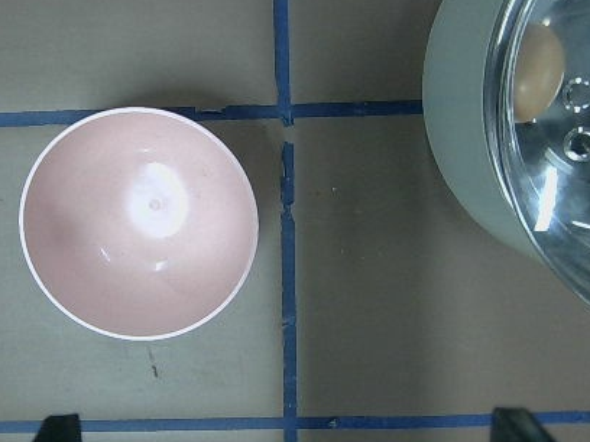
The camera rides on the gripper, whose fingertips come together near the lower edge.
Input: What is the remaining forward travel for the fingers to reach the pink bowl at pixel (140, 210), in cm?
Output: 31.5 centimeters
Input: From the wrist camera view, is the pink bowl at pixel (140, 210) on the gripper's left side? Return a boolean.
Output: True
